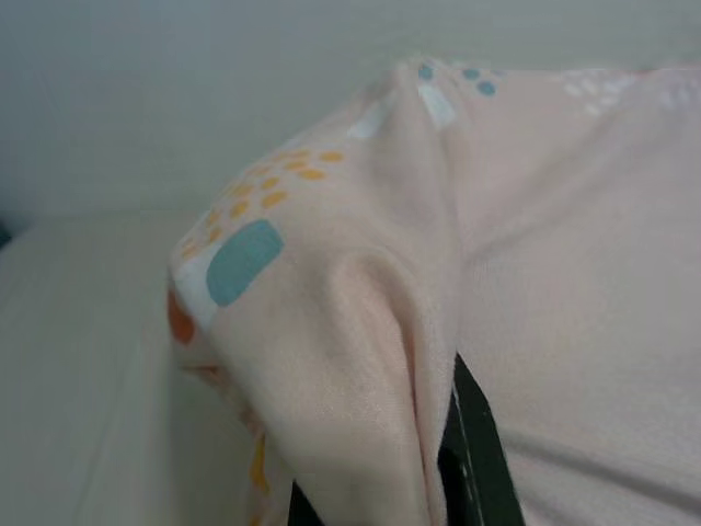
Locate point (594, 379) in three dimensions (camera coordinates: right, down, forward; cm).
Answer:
(5.8, 2.9, 11.0)

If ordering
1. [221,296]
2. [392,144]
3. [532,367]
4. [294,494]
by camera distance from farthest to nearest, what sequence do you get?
[392,144] > [532,367] > [221,296] > [294,494]

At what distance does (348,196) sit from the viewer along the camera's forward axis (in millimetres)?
109

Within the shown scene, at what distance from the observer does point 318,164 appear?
126 millimetres

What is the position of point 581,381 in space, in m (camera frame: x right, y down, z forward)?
(0.055, 0.029, 0.110)

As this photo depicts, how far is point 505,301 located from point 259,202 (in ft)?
0.236

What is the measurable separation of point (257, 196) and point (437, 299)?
62 mm

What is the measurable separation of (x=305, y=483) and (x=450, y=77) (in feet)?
0.452

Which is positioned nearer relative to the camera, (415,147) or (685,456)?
(685,456)

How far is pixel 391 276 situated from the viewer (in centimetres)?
7.5

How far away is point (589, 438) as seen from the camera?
0.330 ft

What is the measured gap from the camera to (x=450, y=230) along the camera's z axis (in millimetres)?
105

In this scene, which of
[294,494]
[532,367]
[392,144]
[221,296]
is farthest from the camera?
[392,144]

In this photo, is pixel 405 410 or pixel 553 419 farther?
pixel 553 419

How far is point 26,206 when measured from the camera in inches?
34.49

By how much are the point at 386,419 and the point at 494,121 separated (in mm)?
124

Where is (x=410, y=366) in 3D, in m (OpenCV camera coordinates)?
(0.008, 0.016, 0.069)

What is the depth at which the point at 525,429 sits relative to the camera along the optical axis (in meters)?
0.104

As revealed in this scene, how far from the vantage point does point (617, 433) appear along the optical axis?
10.1cm

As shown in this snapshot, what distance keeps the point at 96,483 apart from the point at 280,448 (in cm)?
48.7

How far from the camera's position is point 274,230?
100mm

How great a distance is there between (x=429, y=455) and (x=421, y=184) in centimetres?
7.1
